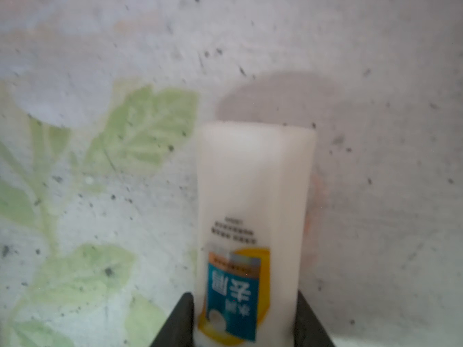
Work out how far the gripper fingertips are from the white bottle seen at 233,296. In mm, please.
About 27 mm straight-line.
